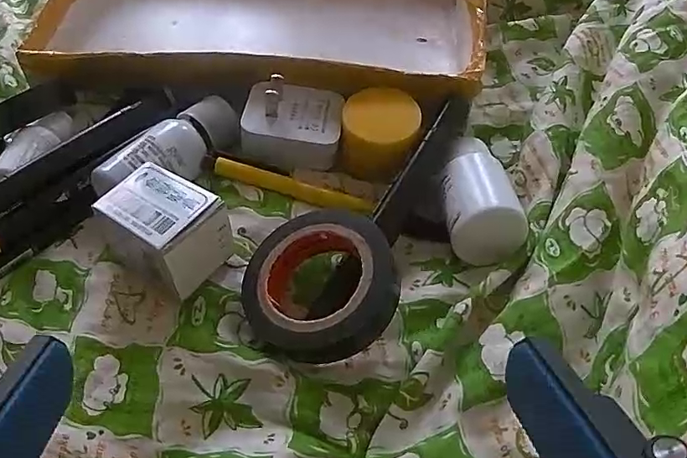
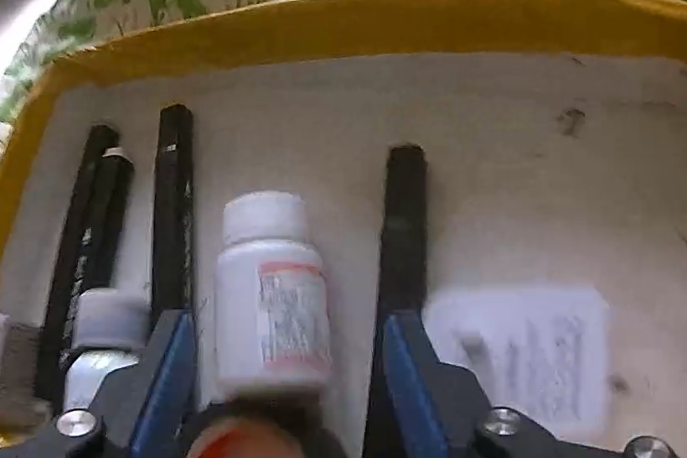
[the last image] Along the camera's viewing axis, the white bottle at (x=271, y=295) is 14.6 cm out.
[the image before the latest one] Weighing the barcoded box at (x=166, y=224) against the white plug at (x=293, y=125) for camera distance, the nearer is the barcoded box.
